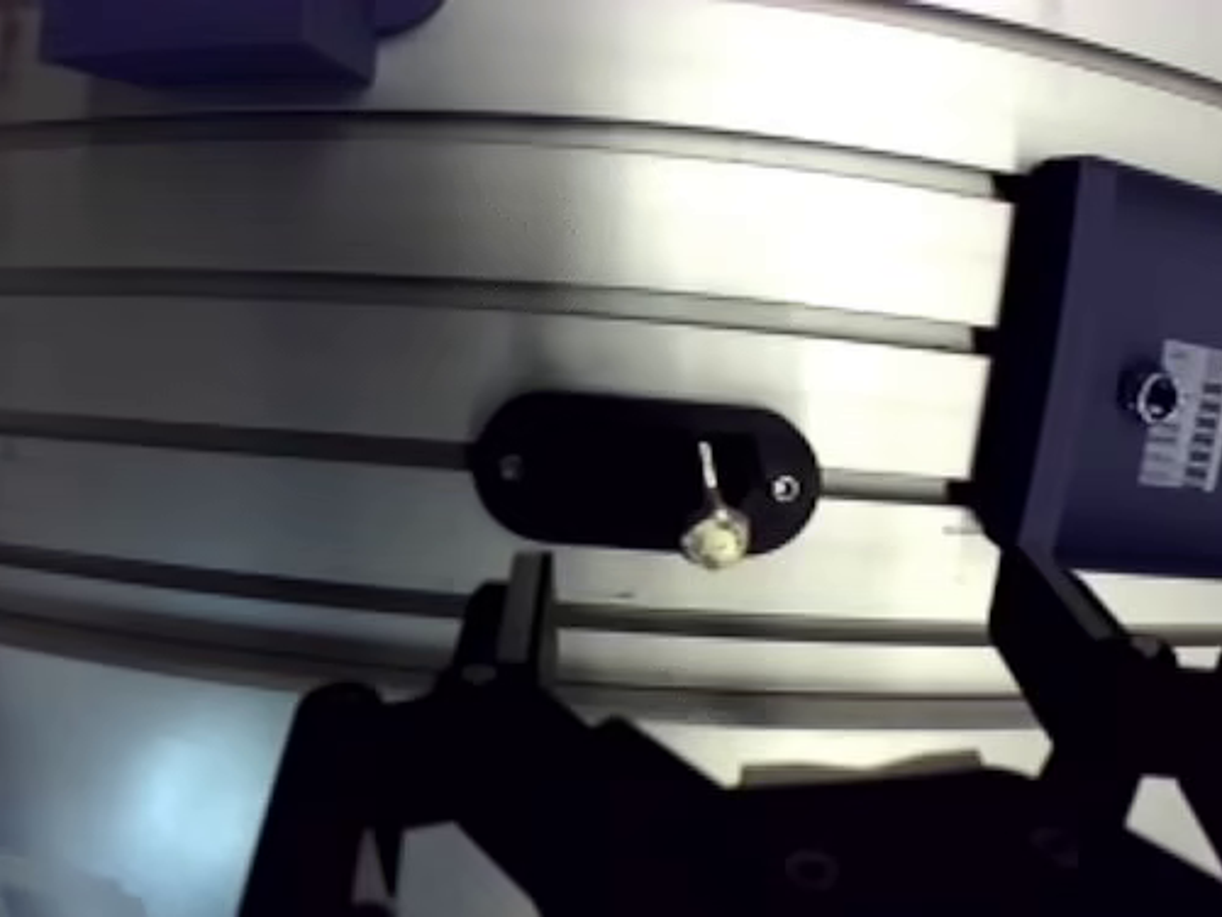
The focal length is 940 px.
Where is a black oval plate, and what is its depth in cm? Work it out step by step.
Pixel: (571, 464)
Endpoints: (468, 466), (820, 494)
Apparent size = √((820 − 468)² + (494 − 466)²) = 353 px
Physical size ≈ 10.6 cm
Depth = focal length × physical size ÷ apparent size = 940 × 10.6 ÷ 353 = 28.2 cm
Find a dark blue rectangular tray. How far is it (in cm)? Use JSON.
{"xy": [1084, 293], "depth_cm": 24.4}
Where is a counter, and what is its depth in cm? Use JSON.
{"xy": [442, 218], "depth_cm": 26.7}
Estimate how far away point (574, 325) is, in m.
0.276
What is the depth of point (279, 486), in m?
0.287
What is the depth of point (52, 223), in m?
0.263
